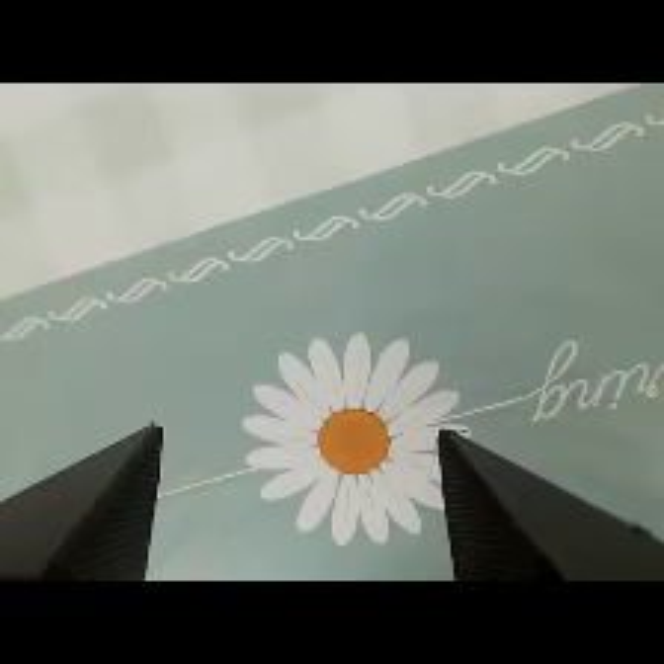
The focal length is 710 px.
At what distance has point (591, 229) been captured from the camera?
0.343 meters

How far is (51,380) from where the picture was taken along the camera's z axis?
15.47 inches

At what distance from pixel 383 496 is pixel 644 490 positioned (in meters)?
0.134

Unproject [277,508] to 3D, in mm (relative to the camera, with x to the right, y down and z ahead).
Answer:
(-18, 91, 393)

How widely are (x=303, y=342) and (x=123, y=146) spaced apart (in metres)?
0.135

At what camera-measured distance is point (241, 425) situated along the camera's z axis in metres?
0.385

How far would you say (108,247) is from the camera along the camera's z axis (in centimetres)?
37.2

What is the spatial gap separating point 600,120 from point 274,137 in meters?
0.154

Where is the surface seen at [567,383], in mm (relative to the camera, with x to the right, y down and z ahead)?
(131, 21, 360)

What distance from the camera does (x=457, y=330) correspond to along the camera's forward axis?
360 millimetres

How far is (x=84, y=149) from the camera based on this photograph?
36.1 cm

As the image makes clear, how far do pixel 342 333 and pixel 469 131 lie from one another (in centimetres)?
11.6

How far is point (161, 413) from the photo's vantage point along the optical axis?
389 millimetres

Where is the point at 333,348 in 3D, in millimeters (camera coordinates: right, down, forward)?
(12, 3, 369)

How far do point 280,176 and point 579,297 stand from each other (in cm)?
15.9

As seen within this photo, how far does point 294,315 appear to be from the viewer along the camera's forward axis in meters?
0.368

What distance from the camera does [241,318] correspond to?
1.218ft

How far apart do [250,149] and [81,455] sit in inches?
7.60
